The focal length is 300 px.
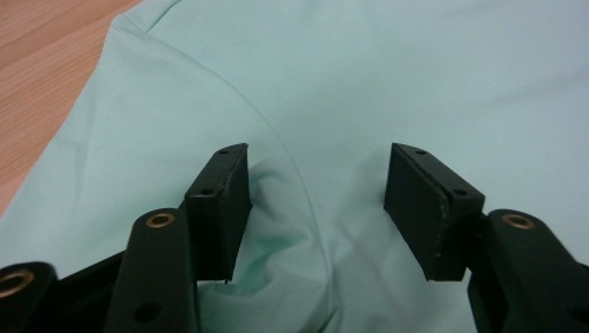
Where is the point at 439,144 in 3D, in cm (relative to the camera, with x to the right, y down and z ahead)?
(4.9, -0.7, 10.2)

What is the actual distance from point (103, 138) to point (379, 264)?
0.099 m

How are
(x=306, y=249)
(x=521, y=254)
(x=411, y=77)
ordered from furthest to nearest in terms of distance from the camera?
(x=411, y=77) → (x=306, y=249) → (x=521, y=254)

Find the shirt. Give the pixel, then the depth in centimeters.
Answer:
(417, 77), 11.3 centimeters

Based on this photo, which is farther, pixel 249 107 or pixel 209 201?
pixel 249 107

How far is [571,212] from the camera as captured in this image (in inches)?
4.19

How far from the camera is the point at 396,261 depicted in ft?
0.286

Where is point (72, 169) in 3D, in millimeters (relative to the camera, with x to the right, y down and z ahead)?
(-77, 1, 103)

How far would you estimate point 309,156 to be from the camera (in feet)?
0.328

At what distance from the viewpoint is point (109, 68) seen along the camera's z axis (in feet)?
0.436

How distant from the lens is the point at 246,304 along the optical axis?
83mm

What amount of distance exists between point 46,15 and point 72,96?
0.054 meters

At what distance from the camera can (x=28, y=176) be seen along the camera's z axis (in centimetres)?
11.7

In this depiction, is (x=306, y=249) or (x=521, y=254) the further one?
(x=306, y=249)

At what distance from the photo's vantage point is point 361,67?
11.6cm

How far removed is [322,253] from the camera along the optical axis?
0.088 m

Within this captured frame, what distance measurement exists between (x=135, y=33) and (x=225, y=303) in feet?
0.414

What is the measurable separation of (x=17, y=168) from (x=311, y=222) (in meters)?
0.120
